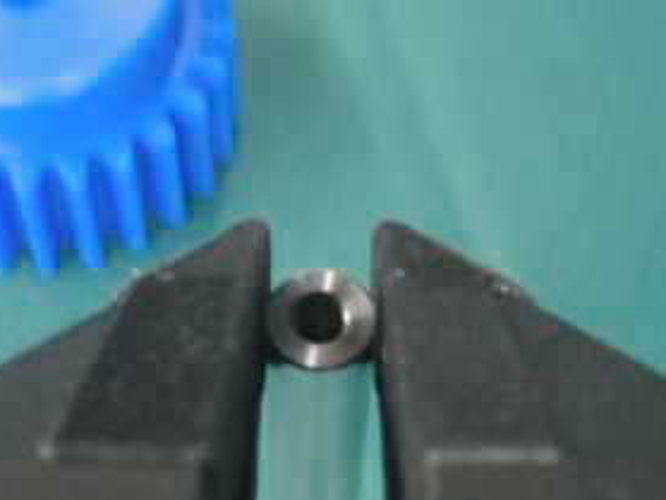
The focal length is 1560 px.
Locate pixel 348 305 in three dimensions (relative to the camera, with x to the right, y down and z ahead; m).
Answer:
(0.001, 0.005, 0.142)

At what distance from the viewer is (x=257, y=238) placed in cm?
14.5

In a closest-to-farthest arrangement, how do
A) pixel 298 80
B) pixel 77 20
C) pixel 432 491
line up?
pixel 432 491
pixel 77 20
pixel 298 80

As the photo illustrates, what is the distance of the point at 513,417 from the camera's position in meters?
0.103

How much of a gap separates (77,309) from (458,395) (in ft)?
0.673

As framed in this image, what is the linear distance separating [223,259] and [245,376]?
1.5 centimetres

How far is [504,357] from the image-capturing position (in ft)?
0.372

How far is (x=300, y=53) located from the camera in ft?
1.110

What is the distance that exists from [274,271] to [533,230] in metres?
0.053

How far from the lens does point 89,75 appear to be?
279 millimetres

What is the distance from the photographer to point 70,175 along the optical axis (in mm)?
284

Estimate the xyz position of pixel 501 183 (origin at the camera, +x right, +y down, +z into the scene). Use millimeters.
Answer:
(35, -14, 320)

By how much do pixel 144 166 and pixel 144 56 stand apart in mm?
22

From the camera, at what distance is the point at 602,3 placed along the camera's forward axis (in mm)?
348

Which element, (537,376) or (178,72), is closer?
(537,376)

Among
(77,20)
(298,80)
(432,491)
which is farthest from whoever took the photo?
(298,80)

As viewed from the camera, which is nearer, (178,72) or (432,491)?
(432,491)

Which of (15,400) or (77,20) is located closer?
(15,400)

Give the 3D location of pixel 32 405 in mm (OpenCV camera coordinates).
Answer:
(-20, 10, 104)

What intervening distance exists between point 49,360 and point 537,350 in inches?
1.40

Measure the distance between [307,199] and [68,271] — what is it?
0.050m

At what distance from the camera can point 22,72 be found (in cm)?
27.9

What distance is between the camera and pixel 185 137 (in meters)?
0.297
